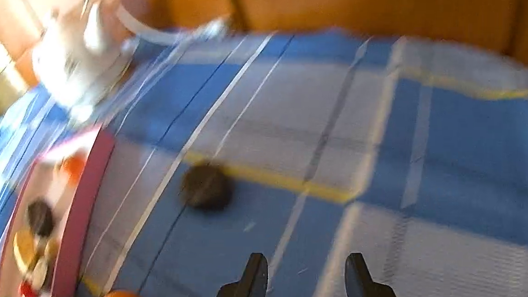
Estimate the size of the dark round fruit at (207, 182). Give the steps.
Physical size: about 3.7 cm
Endpoints: (203, 210), (211, 163)
Size in pixels = sqrt((211 - 203)^2 + (210 - 163)^2) = 48 px
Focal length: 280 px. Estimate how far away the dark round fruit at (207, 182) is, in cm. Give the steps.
Depth = focal length * physical size / size in pixels = 280 * 3.7 / 48 = 21.6 cm
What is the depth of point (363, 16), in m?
0.310
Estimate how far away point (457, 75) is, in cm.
24.7
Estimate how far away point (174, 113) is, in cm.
28.9
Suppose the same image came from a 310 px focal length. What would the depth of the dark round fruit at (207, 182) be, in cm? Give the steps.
Depth = focal length * physical size / size in pixels = 310 * 3.7 / 48 = 23.9 cm
